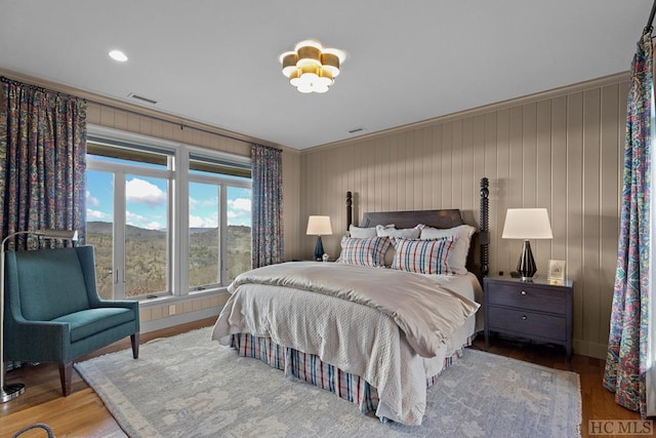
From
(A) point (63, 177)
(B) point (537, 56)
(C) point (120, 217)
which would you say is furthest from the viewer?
(C) point (120, 217)

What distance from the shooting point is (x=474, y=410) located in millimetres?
2062

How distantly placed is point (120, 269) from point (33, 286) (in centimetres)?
101

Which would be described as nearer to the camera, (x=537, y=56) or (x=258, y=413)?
(x=258, y=413)

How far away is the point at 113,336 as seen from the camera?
8.94 ft

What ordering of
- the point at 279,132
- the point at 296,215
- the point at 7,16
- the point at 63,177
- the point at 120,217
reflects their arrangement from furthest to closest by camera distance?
the point at 296,215
the point at 279,132
the point at 120,217
the point at 63,177
the point at 7,16

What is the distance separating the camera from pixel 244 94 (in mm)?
3285

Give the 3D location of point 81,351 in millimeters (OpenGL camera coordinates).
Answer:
(-1869, -1003, -2428)

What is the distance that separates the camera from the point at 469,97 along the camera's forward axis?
3.35 meters

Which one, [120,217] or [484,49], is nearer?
[484,49]

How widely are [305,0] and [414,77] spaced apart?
4.42ft

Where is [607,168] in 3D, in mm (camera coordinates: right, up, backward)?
(2548, 458, -2920)

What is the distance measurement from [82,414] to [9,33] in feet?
8.71

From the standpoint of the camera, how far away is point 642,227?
205cm

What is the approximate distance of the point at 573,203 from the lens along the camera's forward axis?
3082 millimetres

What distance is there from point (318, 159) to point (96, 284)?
11.4ft

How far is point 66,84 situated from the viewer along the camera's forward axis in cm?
303

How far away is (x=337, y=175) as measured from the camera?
5.08 meters

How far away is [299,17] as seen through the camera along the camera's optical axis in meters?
2.08

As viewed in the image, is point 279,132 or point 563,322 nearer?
point 563,322

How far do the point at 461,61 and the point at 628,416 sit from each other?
2.72 meters

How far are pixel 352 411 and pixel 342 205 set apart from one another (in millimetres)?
3279

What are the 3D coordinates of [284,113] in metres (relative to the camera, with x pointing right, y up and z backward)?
(-0.52, 1.26, -3.81)
